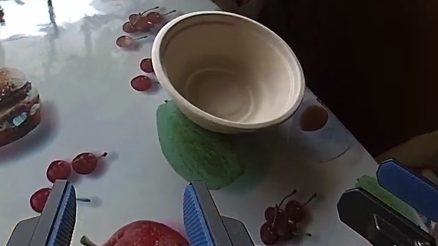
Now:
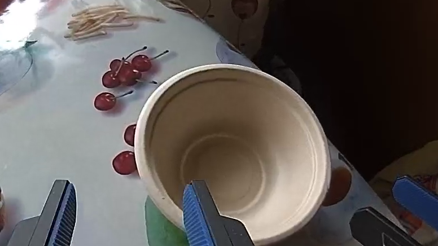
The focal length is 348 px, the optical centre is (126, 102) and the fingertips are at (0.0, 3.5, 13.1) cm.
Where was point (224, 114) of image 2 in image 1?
[220, 51]
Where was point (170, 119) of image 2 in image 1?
[177, 49]
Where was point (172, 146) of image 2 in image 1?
[179, 70]
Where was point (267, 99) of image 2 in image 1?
[254, 40]
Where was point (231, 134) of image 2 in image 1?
[226, 68]
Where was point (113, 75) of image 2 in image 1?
[131, 24]
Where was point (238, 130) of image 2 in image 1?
[232, 65]
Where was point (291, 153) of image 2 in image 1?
[274, 82]
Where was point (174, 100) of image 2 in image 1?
[180, 34]
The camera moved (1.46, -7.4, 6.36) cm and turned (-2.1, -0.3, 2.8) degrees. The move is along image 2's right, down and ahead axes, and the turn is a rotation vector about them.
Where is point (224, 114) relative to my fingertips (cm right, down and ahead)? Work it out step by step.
Same point in image 1: (220, 51)
Lens distortion: small
Without the rotation = (220, 51) rotated by (2.1, 0.3, -2.8) degrees = (220, 33)
Shift in y = 33 - 114 = -81 px
Pixels from centre = 33 - 102 = -69 px
Depth = (focal length × move down - pixels from centre × move ahead) / shift = (348 × (-7.4) - (-69) × 6.36) / (-81) = (-2575.2 - (-438.84)) / (-81) = -2136.36 / (-81) = 26.4 cm
Right of the camera ≈ 7.7 cm
Down from the camera ≈ 0.9 cm
From the fingertips = (right, down, depth) - fingertips = (7.7, 0.9, 26.4) - (0.0, 3.5, 13.1) = (7.7, -2.6, 13.3) cm
Between the fingers? no
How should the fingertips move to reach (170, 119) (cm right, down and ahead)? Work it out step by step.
Same point in image 1: (177, 49)
Lens distortion: small
Without the rotation = (177, 49) rotated by (2.1, 0.3, -2.8) degrees = (176, 33)
Shift in y = 33 - 119 = -86 px
Pixels from centre = 33 - 102 = -69 px
Depth = (focal length × move down - pixels from centre × move ahead) / shift = (348 × (-7.4) - (-69) × 6.36) / (-86) = (-2575.2 - (-438.84)) / (-86) = -2136.36 / (-86) = 24.8 cm
Right of the camera = (x - centre x) × depth / focal length = (170 - 126) × 24.8 / 348 = 3.1 cm
Down from the camera = (y - centre y) × depth / focal length = (119 - 102) × 24.8 / 348 = 1.2 cm
From the fingertips = (right, down, depth) - fingertips = (3.1, 1.2, 24.8) - (0.0, 3.5, 13.1) = (3.1, -2.3, 11.7) cm
Between the fingers? no
